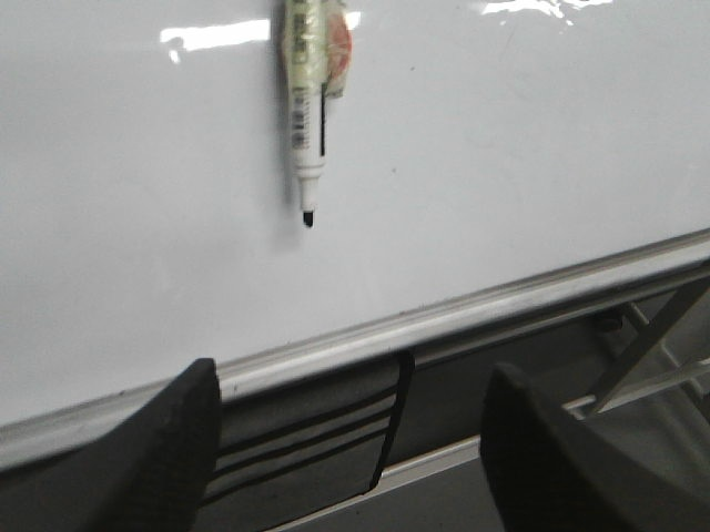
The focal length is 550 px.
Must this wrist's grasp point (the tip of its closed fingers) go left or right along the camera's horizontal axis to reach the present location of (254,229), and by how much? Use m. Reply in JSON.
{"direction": "left", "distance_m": 0.045}

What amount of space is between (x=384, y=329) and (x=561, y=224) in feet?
0.385

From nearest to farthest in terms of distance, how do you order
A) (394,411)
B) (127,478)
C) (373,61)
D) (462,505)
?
(127,478) < (373,61) < (394,411) < (462,505)

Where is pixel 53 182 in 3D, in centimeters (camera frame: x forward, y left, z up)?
(21.4, 11.7, 2.4)

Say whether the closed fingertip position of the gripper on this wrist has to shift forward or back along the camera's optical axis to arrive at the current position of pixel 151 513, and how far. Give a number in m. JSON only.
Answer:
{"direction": "back", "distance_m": 0.040}

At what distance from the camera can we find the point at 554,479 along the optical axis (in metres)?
0.083

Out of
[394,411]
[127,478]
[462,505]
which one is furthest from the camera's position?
[462,505]

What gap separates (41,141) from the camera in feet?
0.683

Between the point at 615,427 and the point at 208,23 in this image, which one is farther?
the point at 615,427

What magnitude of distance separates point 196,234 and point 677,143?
0.888 feet

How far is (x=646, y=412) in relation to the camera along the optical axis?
118.7 centimetres

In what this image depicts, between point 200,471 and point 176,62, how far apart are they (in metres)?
0.167

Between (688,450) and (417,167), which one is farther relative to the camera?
(688,450)

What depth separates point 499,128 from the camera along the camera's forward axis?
27.6cm

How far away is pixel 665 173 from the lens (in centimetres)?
32.1

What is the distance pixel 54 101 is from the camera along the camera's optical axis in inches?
8.11

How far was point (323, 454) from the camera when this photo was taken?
0.460 meters

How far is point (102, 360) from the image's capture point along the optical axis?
0.244 meters

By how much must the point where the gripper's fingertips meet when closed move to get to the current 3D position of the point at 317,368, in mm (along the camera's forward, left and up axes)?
(162, 19, -30)

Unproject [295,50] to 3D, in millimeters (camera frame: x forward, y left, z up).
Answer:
(210, 23, 74)

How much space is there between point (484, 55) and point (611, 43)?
0.074m

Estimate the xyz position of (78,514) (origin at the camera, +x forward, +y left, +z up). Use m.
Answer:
(0.061, 0.031, -0.030)

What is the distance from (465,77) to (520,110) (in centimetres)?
3.7

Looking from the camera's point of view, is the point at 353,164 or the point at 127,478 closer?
the point at 127,478

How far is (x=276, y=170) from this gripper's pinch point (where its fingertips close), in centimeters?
14.7

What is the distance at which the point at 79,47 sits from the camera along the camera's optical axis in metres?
0.203
